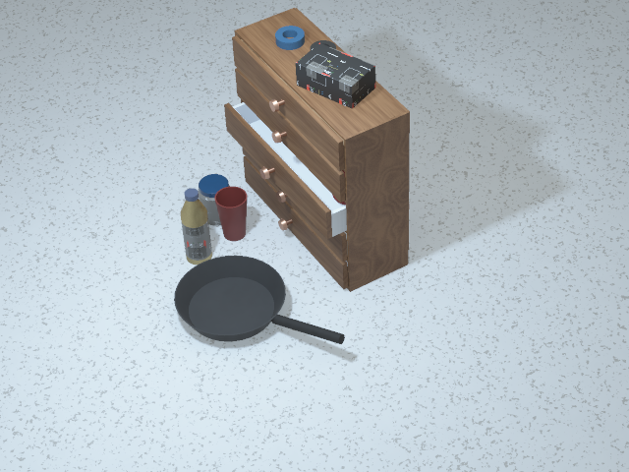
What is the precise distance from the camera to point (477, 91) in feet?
12.163

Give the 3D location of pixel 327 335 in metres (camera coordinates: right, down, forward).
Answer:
(0.027, 0.205, 3.030)

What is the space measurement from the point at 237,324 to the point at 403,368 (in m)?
0.373

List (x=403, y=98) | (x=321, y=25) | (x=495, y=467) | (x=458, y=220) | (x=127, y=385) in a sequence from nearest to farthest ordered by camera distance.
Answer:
(x=495, y=467) → (x=127, y=385) → (x=458, y=220) → (x=403, y=98) → (x=321, y=25)

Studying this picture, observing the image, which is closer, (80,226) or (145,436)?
(145,436)

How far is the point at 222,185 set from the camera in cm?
332.9

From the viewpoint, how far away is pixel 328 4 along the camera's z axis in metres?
4.011

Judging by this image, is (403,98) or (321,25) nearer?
(403,98)

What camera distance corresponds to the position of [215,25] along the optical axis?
3.961 metres

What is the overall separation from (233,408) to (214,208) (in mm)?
546

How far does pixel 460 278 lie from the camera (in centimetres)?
322.9

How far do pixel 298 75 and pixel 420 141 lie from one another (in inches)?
24.72

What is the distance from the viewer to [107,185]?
3500 millimetres

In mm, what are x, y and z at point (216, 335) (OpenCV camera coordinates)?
(-204, 208, 3080)

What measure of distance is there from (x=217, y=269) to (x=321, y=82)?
51.5 cm

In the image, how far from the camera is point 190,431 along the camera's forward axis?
2.946 metres

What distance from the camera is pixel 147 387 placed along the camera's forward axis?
303.3cm
